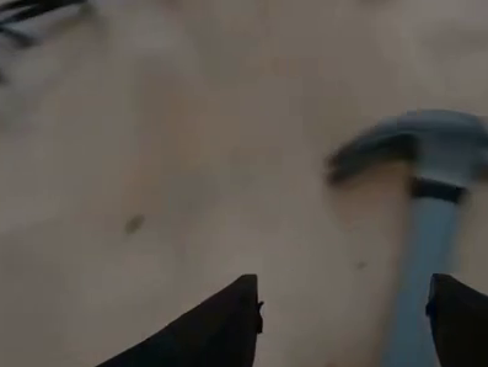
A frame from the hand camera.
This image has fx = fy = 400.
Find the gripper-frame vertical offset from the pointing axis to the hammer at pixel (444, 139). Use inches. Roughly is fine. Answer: up: 1 inch
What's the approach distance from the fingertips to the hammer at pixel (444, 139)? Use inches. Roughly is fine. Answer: 4 inches
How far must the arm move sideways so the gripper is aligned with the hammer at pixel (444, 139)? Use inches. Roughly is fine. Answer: right: 2 inches
